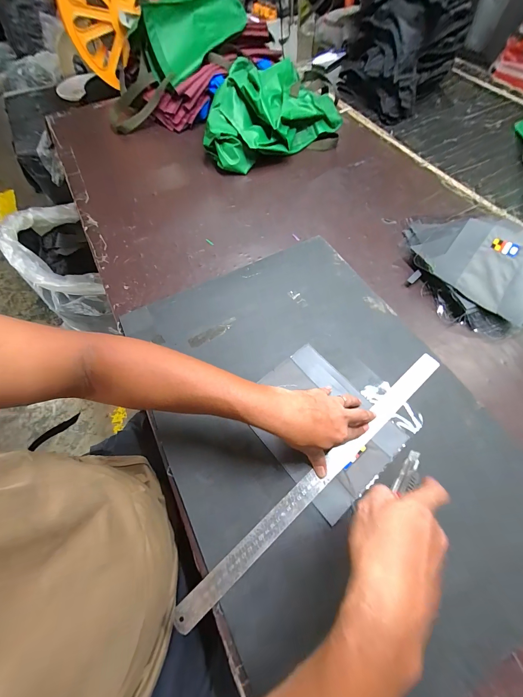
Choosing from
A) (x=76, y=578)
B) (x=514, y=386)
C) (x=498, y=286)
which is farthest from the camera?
(x=498, y=286)

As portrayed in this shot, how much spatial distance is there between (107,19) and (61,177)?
0.53 meters

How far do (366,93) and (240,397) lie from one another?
48.03 inches

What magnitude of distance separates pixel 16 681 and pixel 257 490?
0.26 meters

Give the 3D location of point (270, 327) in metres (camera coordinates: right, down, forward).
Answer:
(0.017, -0.039, 0.505)

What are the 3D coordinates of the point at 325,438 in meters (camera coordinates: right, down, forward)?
(0.080, 0.112, 0.332)

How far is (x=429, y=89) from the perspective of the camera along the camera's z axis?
3.279 feet

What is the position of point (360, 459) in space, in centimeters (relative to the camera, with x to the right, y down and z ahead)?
(14.7, 16.5, 39.6)

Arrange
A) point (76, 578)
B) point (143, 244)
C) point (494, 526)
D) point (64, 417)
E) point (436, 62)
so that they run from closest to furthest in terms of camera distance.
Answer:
point (76, 578)
point (494, 526)
point (143, 244)
point (436, 62)
point (64, 417)

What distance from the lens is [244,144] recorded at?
2.369 ft

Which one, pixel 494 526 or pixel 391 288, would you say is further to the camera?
pixel 391 288

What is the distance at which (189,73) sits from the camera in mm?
796

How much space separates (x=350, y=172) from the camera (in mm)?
753

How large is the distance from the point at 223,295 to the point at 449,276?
448mm

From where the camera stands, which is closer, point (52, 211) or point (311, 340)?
point (311, 340)

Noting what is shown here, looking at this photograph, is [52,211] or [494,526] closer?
[494,526]

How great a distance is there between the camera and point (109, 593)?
242 mm

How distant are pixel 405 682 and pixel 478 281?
584 mm

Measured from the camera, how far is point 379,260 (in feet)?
1.92

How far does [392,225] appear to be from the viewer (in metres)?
0.64

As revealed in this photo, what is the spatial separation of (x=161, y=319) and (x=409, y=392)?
468 millimetres

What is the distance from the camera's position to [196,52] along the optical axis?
85.6 centimetres

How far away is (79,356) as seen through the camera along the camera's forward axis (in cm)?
28.2
